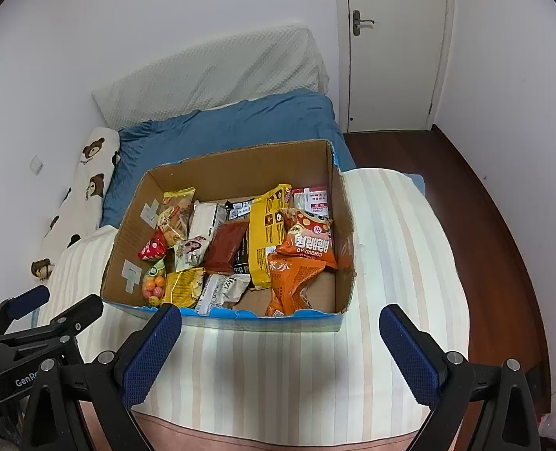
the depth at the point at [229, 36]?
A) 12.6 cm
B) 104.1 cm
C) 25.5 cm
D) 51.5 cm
B

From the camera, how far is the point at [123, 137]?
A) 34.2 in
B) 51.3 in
B

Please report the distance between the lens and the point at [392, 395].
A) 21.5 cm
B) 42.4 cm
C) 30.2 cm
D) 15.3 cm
A

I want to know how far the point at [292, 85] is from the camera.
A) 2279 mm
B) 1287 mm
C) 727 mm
B

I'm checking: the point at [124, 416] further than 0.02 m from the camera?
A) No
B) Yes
B

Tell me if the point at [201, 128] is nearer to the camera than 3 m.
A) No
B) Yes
B

